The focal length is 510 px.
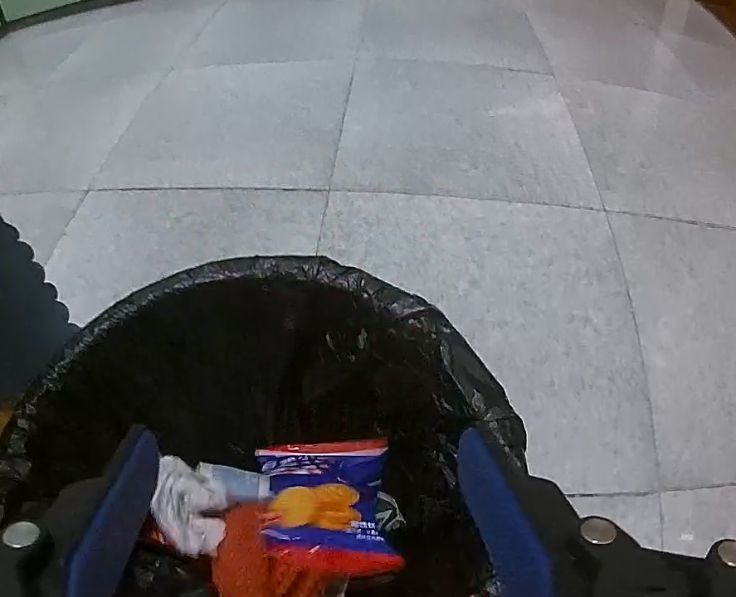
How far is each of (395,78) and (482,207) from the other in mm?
459

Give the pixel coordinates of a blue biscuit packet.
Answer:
(329, 507)

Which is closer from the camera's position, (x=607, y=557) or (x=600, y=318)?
(x=607, y=557)

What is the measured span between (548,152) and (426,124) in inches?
9.92

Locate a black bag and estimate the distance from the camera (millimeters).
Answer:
[274,296], 363 millimeters

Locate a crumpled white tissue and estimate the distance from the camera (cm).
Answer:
[185, 501], 39.9 cm

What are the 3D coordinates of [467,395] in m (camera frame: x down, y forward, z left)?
(0.058, 0.299, -0.061)

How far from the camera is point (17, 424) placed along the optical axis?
0.924 feet

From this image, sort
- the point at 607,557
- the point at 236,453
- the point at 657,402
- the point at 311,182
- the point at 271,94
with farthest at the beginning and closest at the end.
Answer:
the point at 271,94, the point at 311,182, the point at 657,402, the point at 236,453, the point at 607,557

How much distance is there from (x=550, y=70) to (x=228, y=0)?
3.600ft

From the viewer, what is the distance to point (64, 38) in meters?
1.47

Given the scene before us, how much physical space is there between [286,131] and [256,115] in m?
0.10

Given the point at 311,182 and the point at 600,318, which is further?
the point at 311,182

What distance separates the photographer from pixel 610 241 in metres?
0.79

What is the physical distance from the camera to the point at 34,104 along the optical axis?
1161 mm

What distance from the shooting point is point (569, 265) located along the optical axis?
0.76 metres

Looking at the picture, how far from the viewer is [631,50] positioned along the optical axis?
4.112ft

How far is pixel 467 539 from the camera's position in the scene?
290 millimetres

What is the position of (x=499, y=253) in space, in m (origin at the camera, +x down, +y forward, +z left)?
(-0.069, 0.773, -0.206)

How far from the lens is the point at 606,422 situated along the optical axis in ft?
1.98
